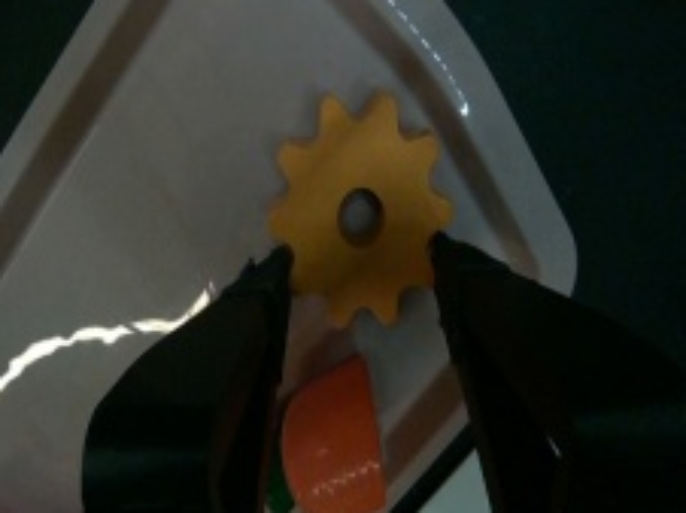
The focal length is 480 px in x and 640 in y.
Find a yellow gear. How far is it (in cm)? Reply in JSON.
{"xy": [368, 156], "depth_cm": 12.9}
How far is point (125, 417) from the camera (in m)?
0.072
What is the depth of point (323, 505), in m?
0.141
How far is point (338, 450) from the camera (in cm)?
13.9
